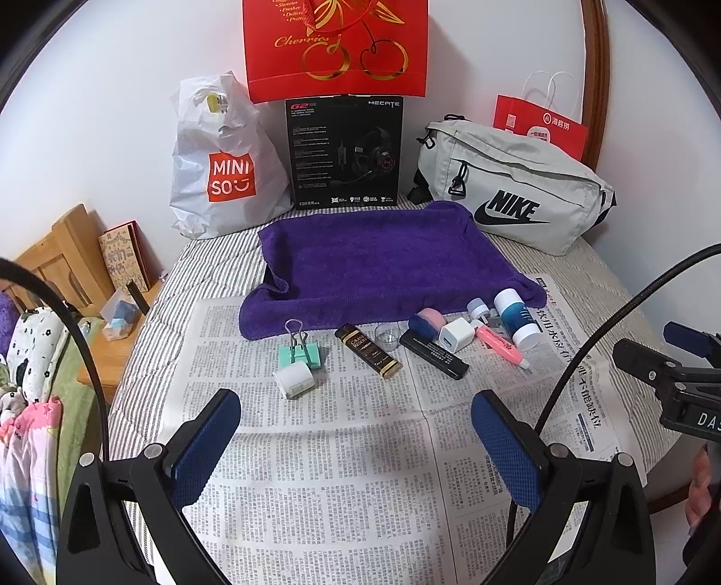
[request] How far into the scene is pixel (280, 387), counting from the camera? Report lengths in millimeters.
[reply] about 244 mm
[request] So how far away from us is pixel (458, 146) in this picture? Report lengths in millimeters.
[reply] about 404 mm
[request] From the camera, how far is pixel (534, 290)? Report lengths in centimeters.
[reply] about 31.7 cm
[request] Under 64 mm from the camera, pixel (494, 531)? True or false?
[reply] false
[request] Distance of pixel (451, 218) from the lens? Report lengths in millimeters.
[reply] about 449 mm
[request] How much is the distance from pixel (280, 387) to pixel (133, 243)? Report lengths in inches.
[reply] about 27.6 in
